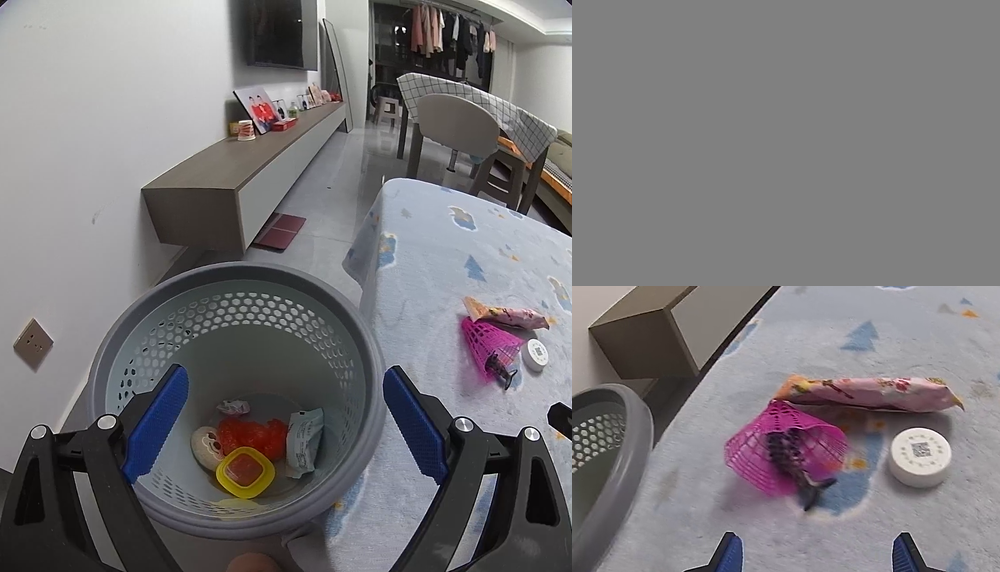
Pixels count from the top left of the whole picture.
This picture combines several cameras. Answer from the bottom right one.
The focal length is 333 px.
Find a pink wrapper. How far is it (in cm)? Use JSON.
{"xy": [869, 391], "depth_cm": 21.0}
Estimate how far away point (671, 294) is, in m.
0.656
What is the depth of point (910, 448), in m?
0.197
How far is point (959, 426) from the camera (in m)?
0.215
